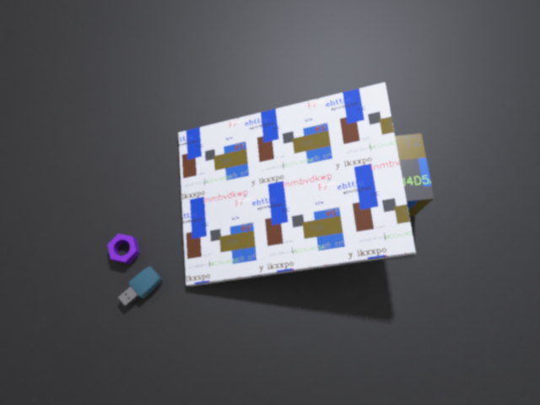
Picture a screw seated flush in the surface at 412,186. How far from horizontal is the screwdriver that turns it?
about 90 degrees
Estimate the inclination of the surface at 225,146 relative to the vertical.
about 72 degrees
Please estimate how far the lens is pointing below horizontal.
about 74 degrees
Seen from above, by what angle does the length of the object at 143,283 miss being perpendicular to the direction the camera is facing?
about 43 degrees
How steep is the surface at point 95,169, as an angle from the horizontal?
about 0 degrees
